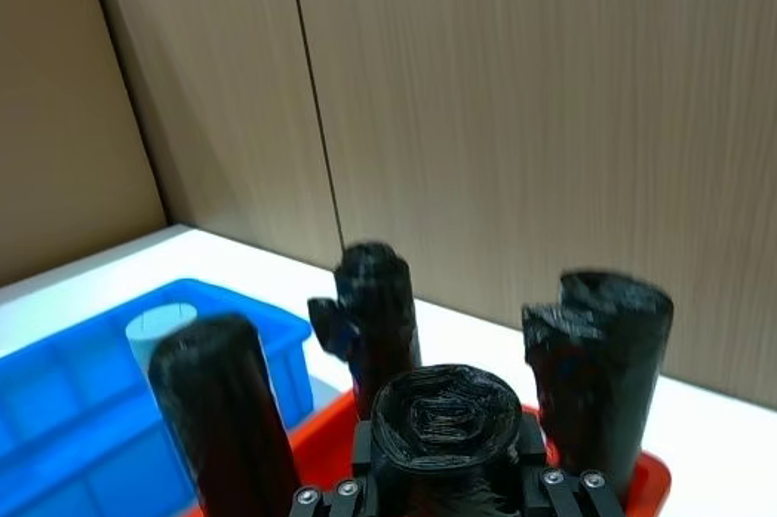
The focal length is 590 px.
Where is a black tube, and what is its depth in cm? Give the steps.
Pixel: (209, 381)
Opposite edges: (190, 474), (288, 446)
Span in pixels = sqrt((288 - 190)^2 + (474 - 446)^2) = 102 px
Real span ≈ 3.9 cm
Distance from the camera = focal length * real span / span in pixels = 590 * 3.9 / 102 = 22.6 cm
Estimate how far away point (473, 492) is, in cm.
13.5
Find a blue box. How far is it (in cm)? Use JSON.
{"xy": [71, 468], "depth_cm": 30.5}
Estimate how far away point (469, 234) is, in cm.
51.6
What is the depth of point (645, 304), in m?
0.222
